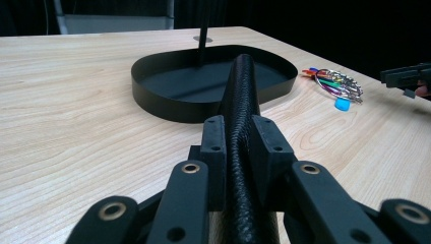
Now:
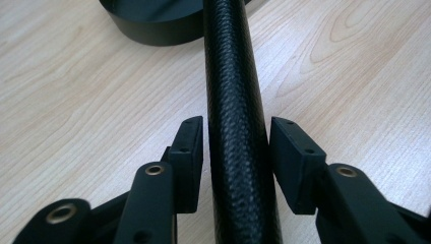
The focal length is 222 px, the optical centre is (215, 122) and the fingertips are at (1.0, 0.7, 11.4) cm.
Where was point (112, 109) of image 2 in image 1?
[110, 155]
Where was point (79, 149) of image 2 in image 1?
[61, 183]
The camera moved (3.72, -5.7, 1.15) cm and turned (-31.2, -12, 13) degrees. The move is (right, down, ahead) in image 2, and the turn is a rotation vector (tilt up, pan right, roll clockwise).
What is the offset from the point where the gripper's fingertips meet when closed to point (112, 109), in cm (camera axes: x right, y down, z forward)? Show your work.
In image 1: (110, 155)
Lens distortion: small
Corrected for the turn = (110, 155) rotated by (31.2, 12, -13) degrees = (156, 50)
Shift in y = 50 - 109 = -59 px
Pixels from centre = 50 - 122 = -72 px
Depth = (focal length * move down - pixels from centre * move ahead) / shift = (222 * (-5.7) - (-72) * 1.15) / (-59) = (-1265.4 - (-82.8)) / (-59) = -1182.6 / (-59) = 20.0 cm
Right of the camera = (x - centre x) * depth / focal length = (112 - 215) * 20.0 / 222 = -9.3 cm
Down from the camera = (y - centre y) * depth / focal length = (109 - 122) * 20.0 / 222 = -1.2 cm
Offset = (right, down, depth) - fingertips = (-9.3, -1.2, 20.0) - (1.0, 0.7, 11.4) = (-10.3, -1.9, 8.6) cm
Is that point where the fingertips would close? no
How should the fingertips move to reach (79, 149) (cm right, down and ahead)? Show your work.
In image 1: (61, 183)
Lens distortion: small
Corrected for the turn = (61, 183) rotated by (31.2, 12, -13) degrees = (127, 84)
Shift in y = 84 - 149 = -65 px
Pixels from centre = 84 - 122 = -38 px
Depth = (focal length * move down - pixels from centre * move ahead) / shift = (222 * (-5.7) - (-38) * 1.15) / (-65) = (-1265.4 - (-43.7)) / (-65) = -1221.7 / (-65) = 18.8 cm
Right of the camera ≈ -11.6 cm
Down from the camera ≈ 2.4 cm
Offset = (right, down, depth) - fingertips = (-11.6, 2.4, 18.8) - (1.0, 0.7, 11.4) = (-12.6, 1.7, 7.4) cm
Is that point where the fingertips would close? no
